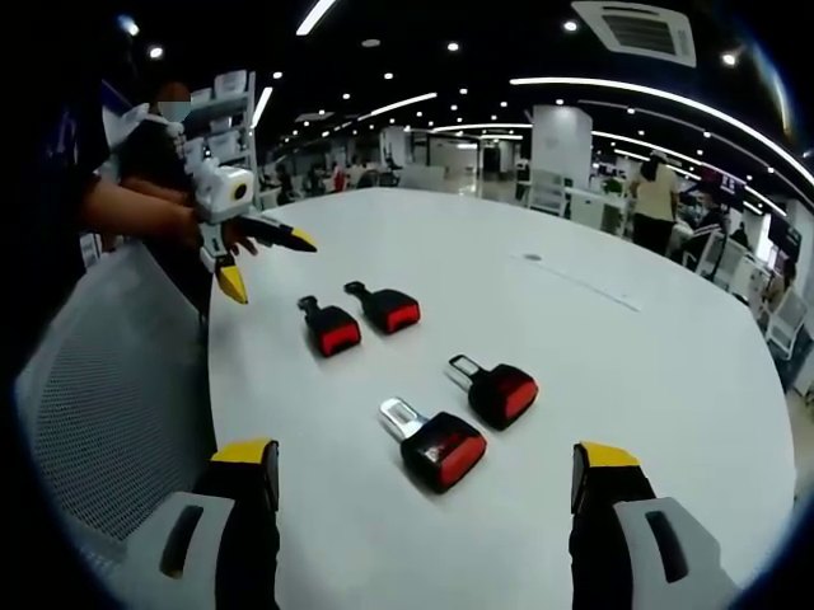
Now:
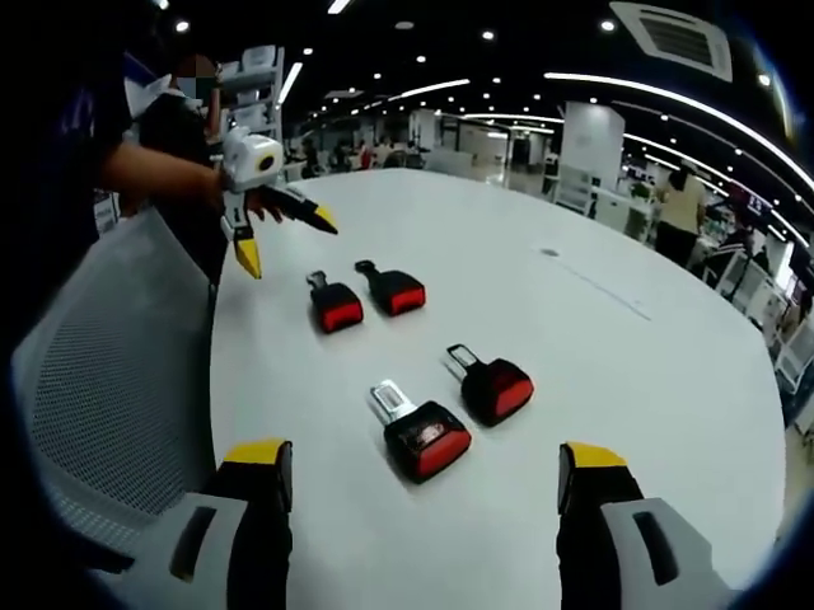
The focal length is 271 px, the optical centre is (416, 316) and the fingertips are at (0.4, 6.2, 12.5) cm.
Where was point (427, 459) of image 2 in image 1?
[448, 468]
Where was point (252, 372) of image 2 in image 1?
[254, 402]
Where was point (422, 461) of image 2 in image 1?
[444, 471]
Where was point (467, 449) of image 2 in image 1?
[483, 454]
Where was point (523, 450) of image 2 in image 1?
[534, 449]
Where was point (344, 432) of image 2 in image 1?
[355, 452]
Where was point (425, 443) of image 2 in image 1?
[444, 454]
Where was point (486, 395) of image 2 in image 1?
[494, 401]
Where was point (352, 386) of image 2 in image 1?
[359, 407]
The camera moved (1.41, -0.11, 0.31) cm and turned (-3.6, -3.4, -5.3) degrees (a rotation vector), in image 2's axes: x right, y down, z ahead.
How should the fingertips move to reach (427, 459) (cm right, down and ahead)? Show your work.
Same point in image 1: (448, 468)
Lens distortion: noticeable, but triangulation still works here
Without the rotation = (448, 468) rotated by (3.6, 3.4, 5.3) degrees = (450, 450)
Parallax in x = 450 - 427 = 23 px
Pixels from centre = 450 - 416 = 34 px
Depth = (focal length * move right - pixels from centre * move ahead) / parallax = (271 * 1.41 - 34 * 0.31) / 23 = (382.11 - 10.54) / 23 = 371.57 / 23 = 16.2 cm
Right of the camera ≈ 0.8 cm
Down from the camera ≈ 9.5 cm
Offset = (right, down, depth) - fingertips = (0.8, 9.5, 16.2) - (0.4, 6.2, 12.5) = (0.4, 3.3, 3.7) cm
Would the fingertips close on that exact spot? no
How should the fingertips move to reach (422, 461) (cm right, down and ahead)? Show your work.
Same point in image 1: (444, 471)
Lens distortion: noticeable, but triangulation still works here
Without the rotation = (444, 471) rotated by (3.6, 3.4, 5.3) degrees = (446, 453)
Parallax in x = 446 - 422 = 24 px
Pixels from centre = 446 - 416 = 30 px
Depth = (focal length * move right - pixels from centre * move ahead) / parallax = (271 * 1.41 - 30 * 0.31) / 24 = (382.11 - 9.3) / 24 = 372.81 / 24 = 15.5 cm
Right of the camera ≈ 0.4 cm
Down from the camera ≈ 9.3 cm
Offset = (right, down, depth) - fingertips = (0.4, 9.3, 15.5) - (0.4, 6.2, 12.5) = (0.0, 3.1, 3.0) cm
Would the fingertips close on that exact spot? no
